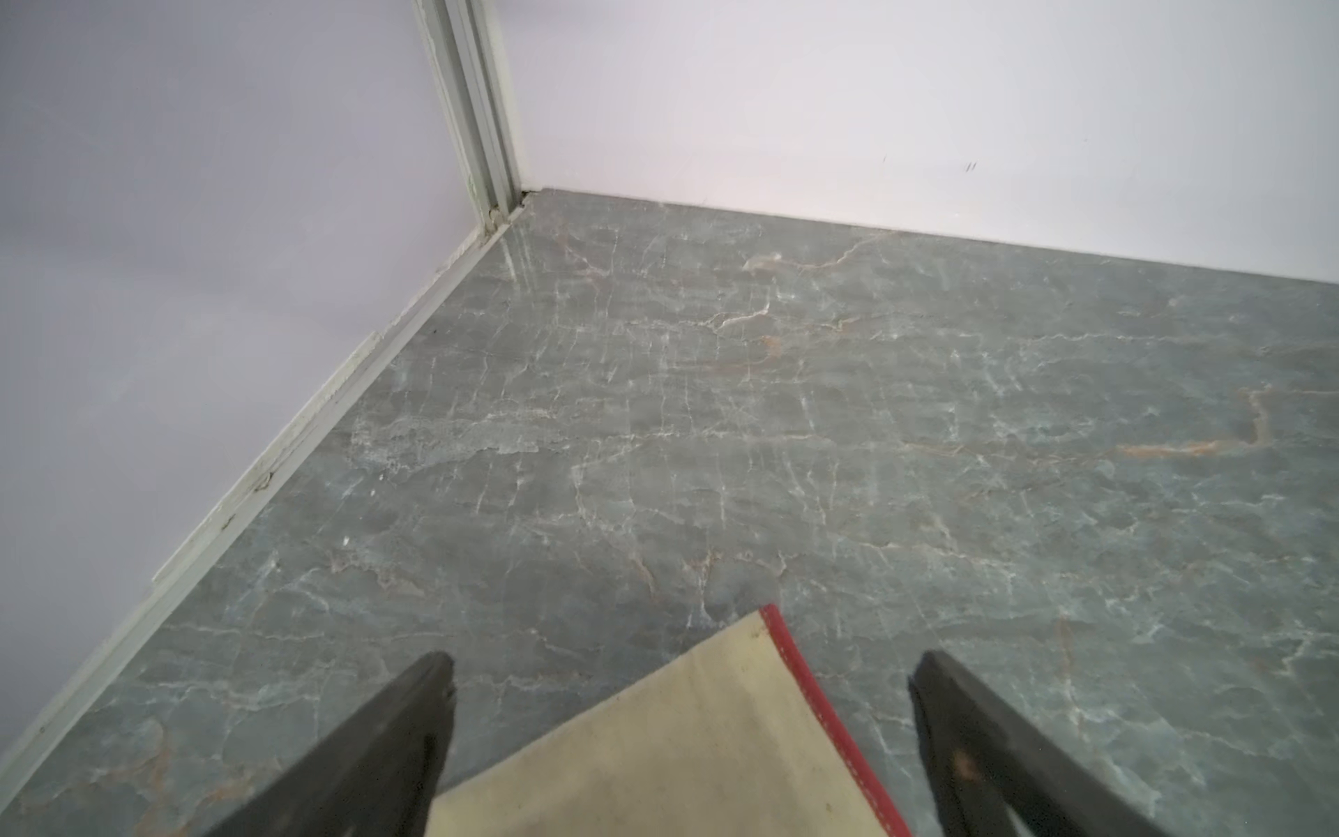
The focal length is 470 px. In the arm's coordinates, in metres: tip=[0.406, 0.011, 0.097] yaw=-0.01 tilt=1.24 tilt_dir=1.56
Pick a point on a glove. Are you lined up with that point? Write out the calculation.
Glove: at (652, 739)
Where the gripper would land if lowered vertically: (672, 759)
Gap right in the picture ≈ -0.007 m
Gap up in the picture ≈ 0.005 m
Picture right, in the arm's axes = (cos(yaw), sin(yaw)) = (cos(-0.01), sin(-0.01)) = (1.000, -0.010)
Picture up, in the arm's axes = (-sin(yaw), cos(yaw)) = (0.010, 1.000)
Move = gap right × picture right + gap up × picture up = -0.007 × (1.000, -0.010) + 0.005 × (0.010, 1.000) = (-0.007, 0.005) m
Goal = tip + move = (0.406, 0.011) + (-0.007, 0.005) = (0.399, 0.016) m
Length of the move = √((-0.007)² + 0.005²) = 0.009 m
Lined up (within 0.02 m)? 0.009 < 0.02, so yes
